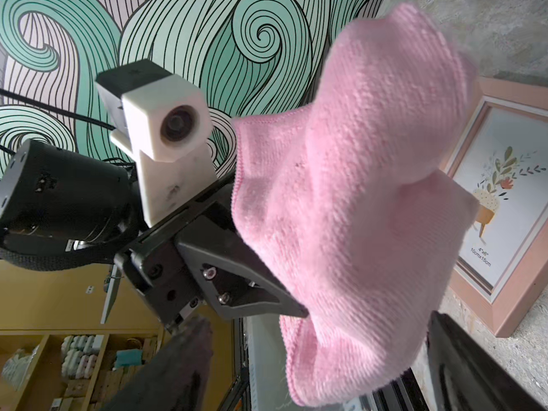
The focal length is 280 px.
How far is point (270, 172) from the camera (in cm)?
12.7
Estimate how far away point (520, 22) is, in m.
0.275
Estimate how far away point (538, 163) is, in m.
0.238
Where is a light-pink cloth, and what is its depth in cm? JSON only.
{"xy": [314, 156], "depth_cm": 9.3}
